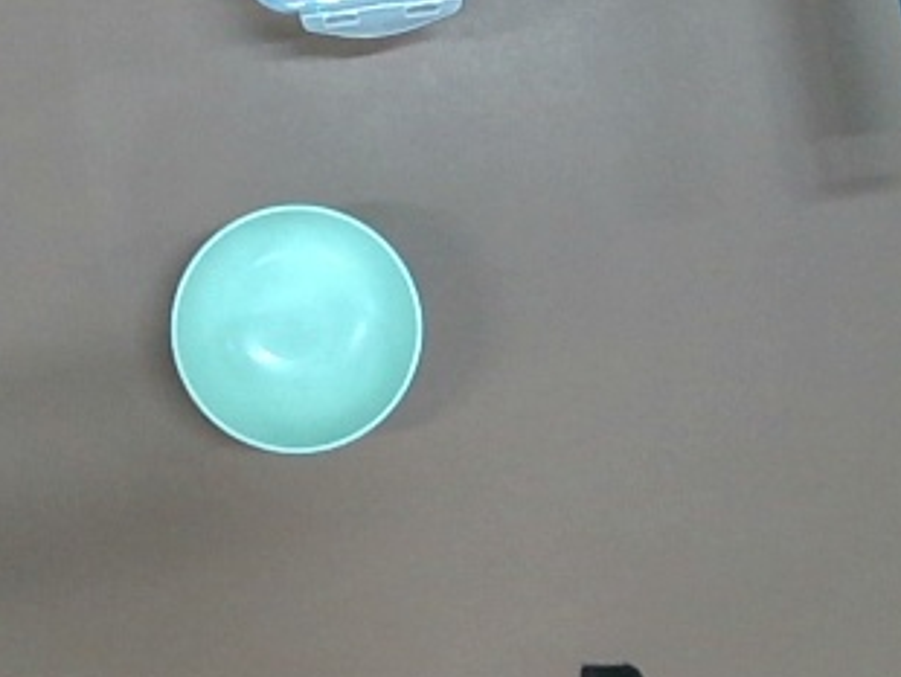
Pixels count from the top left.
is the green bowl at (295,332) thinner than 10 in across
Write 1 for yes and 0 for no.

1

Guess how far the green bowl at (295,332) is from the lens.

Somewhere near 0.640 m.

